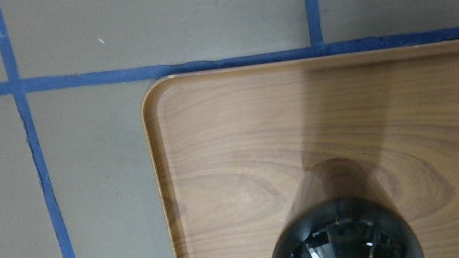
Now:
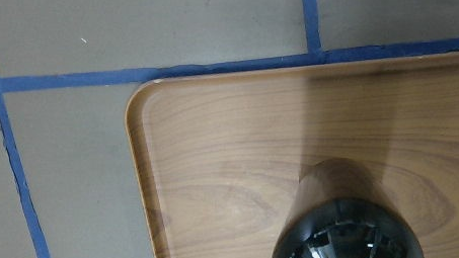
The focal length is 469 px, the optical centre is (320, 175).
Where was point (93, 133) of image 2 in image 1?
[111, 128]
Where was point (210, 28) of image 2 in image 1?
[219, 26]
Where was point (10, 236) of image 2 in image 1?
[34, 229]
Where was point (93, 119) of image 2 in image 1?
[111, 115]
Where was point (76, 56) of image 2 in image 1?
[94, 56]
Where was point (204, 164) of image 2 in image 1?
[216, 154]
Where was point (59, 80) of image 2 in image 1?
[78, 79]
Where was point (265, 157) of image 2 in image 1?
[274, 146]
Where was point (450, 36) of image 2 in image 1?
[443, 27]
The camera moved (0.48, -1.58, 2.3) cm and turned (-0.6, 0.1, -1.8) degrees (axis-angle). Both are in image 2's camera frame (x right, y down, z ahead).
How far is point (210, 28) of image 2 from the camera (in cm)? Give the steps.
Match in image 1: (219, 26)
Lens distortion: small
Corrected for the turn = (219, 26) rotated by (0.6, -0.1, 1.8) degrees = (223, 17)
Disparity in x = 223 − 210 = 13 px
Pixels from centre = 223 − 320 = -97 px
Depth = (focal length × move right − pixels from centre × move ahead) / disparity = (469 × 0.48 − (-97) × 2.3) / 13 = (225.12 − (-223.1)) / 13 = 448.22 / 13 = 34.5 cm
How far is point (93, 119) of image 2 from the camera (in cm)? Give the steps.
Match in image 1: (111, 115)
Lens distortion: small
Corrected for the turn = (111, 115) rotated by (0.6, -0.1, 1.8) degrees = (112, 103)
Disparity in x = 112 − 93 = 19 px
Pixels from centre = 112 − 320 = -208 px
Depth = (focal length × move right − pixels from centre × move ahead) / disparity = (469 × 0.48 − (-208) × 2.3) / 19 = (225.12 − (-478.4)) / 19 = 703.52 / 19 = 37.0 cm
